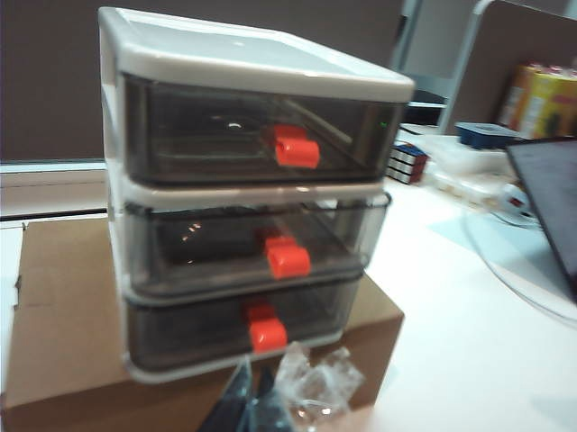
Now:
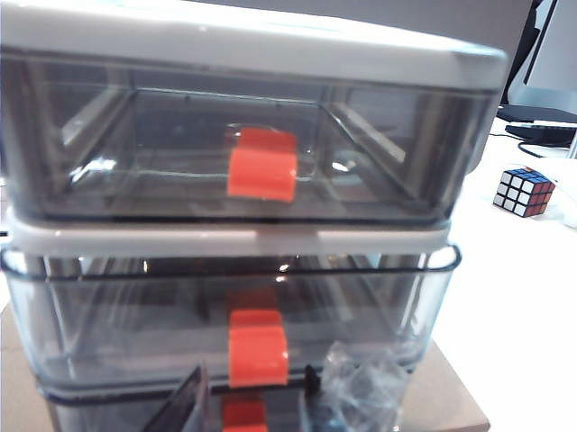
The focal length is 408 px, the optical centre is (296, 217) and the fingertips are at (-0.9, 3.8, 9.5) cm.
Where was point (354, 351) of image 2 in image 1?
[329, 265]
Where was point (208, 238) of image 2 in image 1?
[254, 193]
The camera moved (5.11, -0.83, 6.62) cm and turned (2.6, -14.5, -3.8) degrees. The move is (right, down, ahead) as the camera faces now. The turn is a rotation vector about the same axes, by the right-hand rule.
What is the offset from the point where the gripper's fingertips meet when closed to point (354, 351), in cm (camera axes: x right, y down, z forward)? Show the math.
Match in image 1: (329, 265)
Lens distortion: small
Without the rotation = (329, 265) rotated by (-2.6, 14.5, 3.8) degrees = (434, 293)
Disparity in x = 434 - 354 = 80 px
Pixels from centre = 434 - 296 = 138 px
Depth = (focal length * move right - pixels from centre * move ahead) / disparity = (408 * 5.11 - 138 * 6.62) / 80 = (2084.88 - 913.56) / 80 = 1171.32 / 80 = 14.6 cm
Right of the camera = (x - centre x) * depth / focal length = (354 - 296) * 14.6 / 408 = 2.1 cm
Down from the camera = (y - centre y) * depth / focal length = (351 - 217) * 14.6 / 408 = 4.8 cm
Offset = (right, down, depth) - fingertips = (2.1, 4.8, 14.6) - (-0.9, 3.8, 9.5) = (3.0, 1.0, 5.1) cm
Between the fingers? no
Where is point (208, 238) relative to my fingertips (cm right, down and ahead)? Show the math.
Match in image 1: (254, 193)
Lens distortion: small
Without the rotation = (254, 193) rotated by (-2.6, 14.5, 3.8) degrees = (359, 212)
Disparity in x = 359 - 208 = 151 px
Pixels from centre = 359 - 296 = 63 px
Depth = (focal length * move right - pixels from centre * move ahead) / disparity = (408 * 5.11 - 63 * 6.62) / 151 = (2084.88 - 417.06) / 151 = 1667.82 / 151 = 11.0 cm
Right of the camera = (x - centre x) * depth / focal length = (208 - 296) * 11.0 / 408 = -2.4 cm
Down from the camera = (y - centre y) * depth / focal length = (238 - 217) * 11.0 / 408 = 0.6 cm
Offset = (right, down, depth) - fingertips = (-2.4, 0.6, 11.0) - (-0.9, 3.8, 9.5) = (-1.5, -3.2, 1.5) cm
Between the fingers? no
